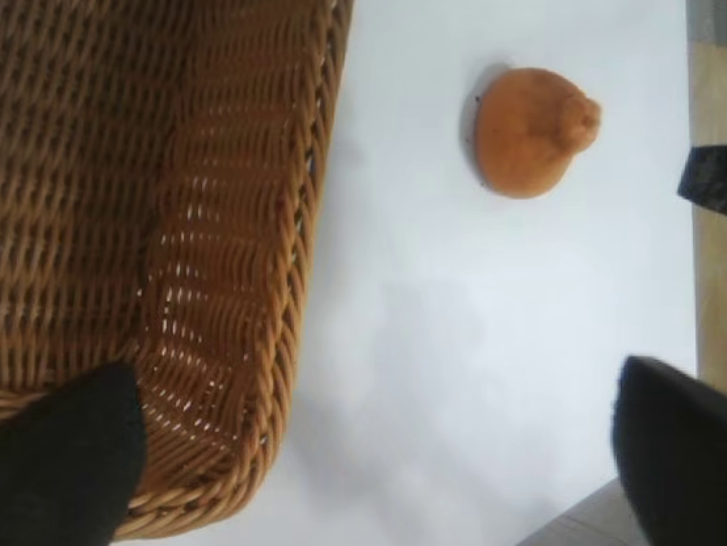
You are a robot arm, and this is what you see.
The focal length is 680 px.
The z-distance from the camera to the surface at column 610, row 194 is 550 mm.
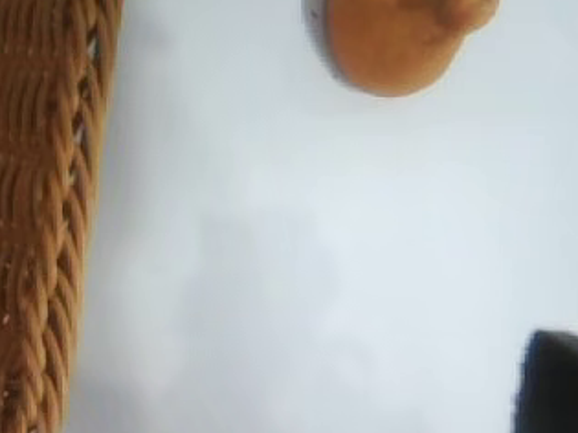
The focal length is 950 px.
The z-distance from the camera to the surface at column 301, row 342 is 449 mm.
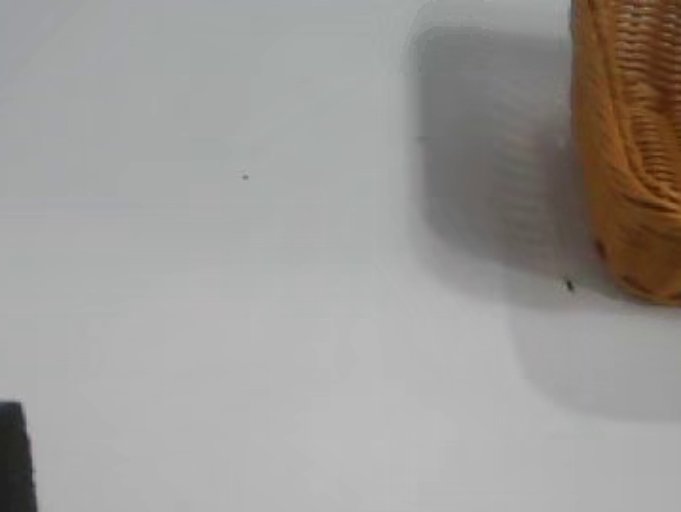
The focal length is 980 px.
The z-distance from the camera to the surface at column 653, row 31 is 519 mm.
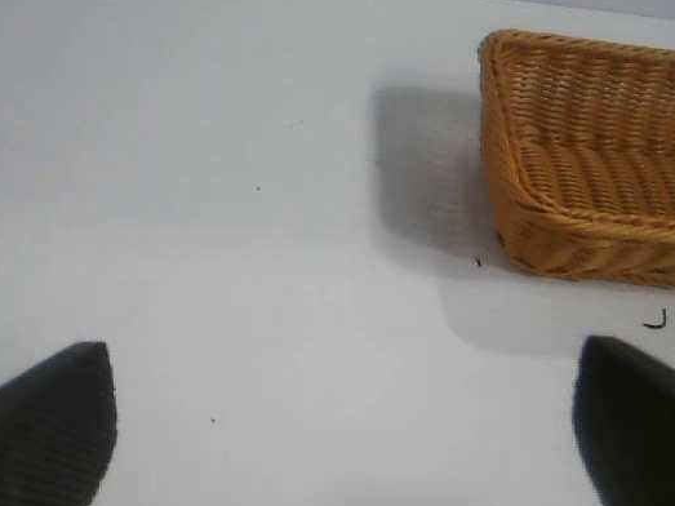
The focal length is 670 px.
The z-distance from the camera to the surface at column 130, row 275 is 436 mm.
